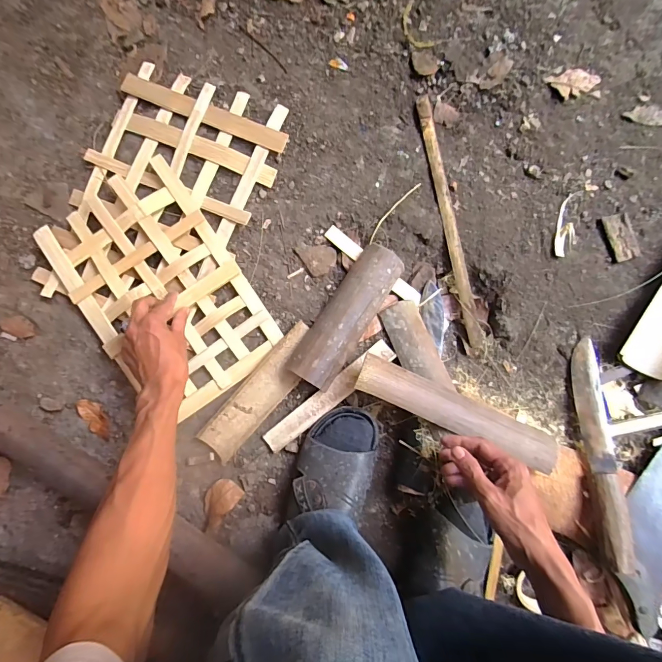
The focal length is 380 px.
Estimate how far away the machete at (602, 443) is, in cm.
52.3
